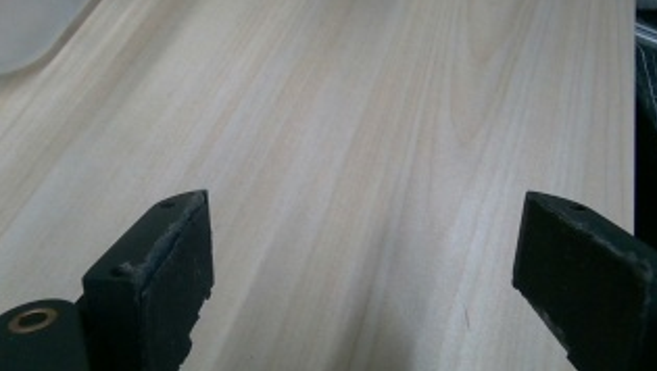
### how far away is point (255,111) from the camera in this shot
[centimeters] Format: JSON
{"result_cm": 16.0}

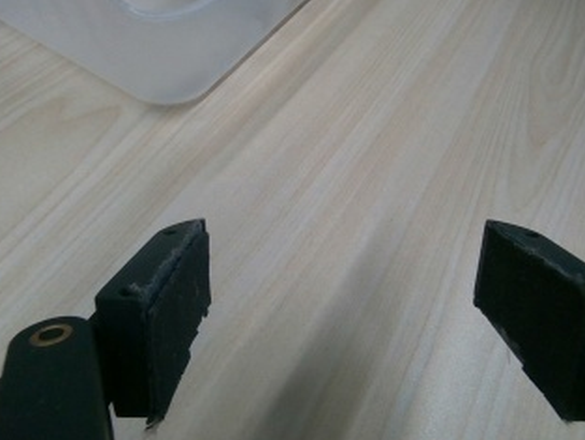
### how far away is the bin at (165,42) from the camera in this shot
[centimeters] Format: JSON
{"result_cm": 19.6}

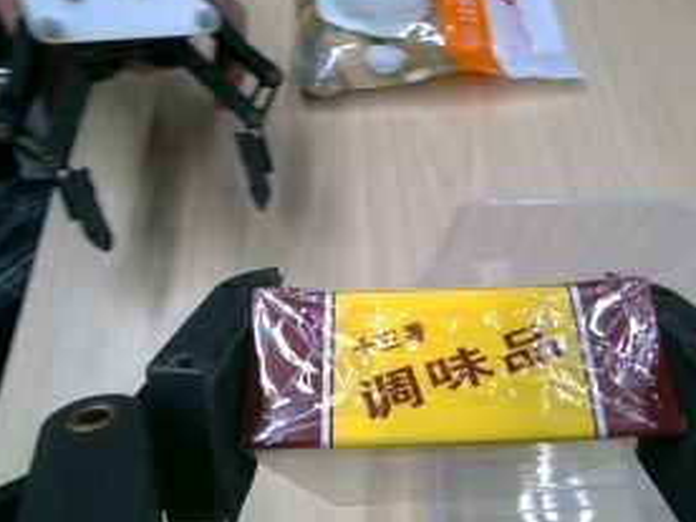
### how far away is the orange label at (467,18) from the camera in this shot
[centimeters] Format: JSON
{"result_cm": 40.1}

